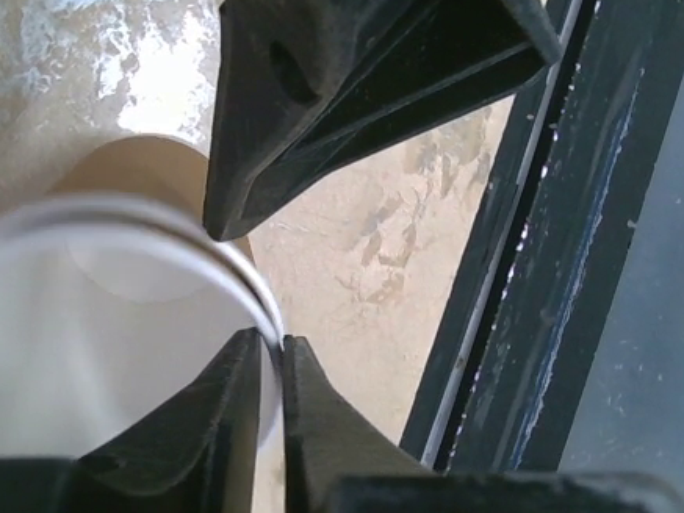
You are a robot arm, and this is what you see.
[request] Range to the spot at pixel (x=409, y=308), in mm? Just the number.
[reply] 344
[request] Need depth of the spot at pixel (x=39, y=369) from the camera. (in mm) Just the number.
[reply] 167
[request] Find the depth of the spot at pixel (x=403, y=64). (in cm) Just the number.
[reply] 10.2
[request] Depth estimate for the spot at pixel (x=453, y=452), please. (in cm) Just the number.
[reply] 37.9
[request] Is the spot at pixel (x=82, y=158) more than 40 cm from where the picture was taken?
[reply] No
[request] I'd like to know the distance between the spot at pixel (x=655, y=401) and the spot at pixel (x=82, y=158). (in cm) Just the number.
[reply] 47.5
